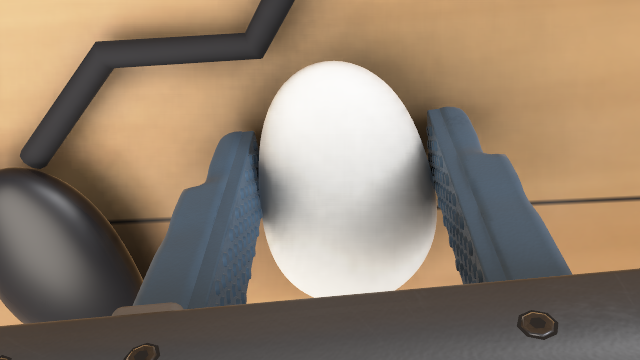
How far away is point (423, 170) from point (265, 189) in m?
0.042

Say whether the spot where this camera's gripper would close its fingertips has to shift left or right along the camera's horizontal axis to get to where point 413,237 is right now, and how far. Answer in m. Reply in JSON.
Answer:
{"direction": "right", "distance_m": 0.019}

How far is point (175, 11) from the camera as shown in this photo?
0.151 metres

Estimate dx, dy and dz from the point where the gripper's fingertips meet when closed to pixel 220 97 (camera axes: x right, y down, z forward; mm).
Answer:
(-36, -15, 0)

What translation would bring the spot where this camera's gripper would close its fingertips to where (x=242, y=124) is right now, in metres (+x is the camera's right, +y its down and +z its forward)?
(-0.030, -0.008, 0.004)

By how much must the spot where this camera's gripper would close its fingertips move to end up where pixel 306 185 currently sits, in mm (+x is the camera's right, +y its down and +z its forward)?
(-10, 10, -22)

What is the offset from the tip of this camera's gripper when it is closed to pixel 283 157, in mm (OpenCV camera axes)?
(-16, 3, -23)

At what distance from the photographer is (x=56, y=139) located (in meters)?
0.159

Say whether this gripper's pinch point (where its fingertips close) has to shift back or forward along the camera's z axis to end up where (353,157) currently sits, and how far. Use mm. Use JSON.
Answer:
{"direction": "back", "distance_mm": 26}

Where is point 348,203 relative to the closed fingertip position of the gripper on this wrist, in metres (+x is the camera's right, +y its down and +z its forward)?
(0.000, 0.015, -0.021)

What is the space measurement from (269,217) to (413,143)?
43 millimetres

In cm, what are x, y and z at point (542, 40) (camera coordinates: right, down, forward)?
(6.1, -3.8, 15.3)

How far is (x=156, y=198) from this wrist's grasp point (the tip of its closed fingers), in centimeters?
6.5

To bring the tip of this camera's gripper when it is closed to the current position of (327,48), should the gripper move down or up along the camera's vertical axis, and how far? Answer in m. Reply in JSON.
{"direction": "up", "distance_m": 0.028}

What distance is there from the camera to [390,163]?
5.52 inches

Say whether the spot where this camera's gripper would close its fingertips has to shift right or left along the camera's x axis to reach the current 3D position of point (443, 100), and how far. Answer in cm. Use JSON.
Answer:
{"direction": "right", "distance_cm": 2.9}

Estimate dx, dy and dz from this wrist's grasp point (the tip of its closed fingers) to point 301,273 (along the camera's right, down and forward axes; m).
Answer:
(-0.012, 0.036, -0.001)

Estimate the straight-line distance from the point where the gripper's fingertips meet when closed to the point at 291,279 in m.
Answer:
0.043

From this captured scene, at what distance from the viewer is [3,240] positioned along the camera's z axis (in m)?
0.163

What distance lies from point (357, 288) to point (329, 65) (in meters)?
0.067
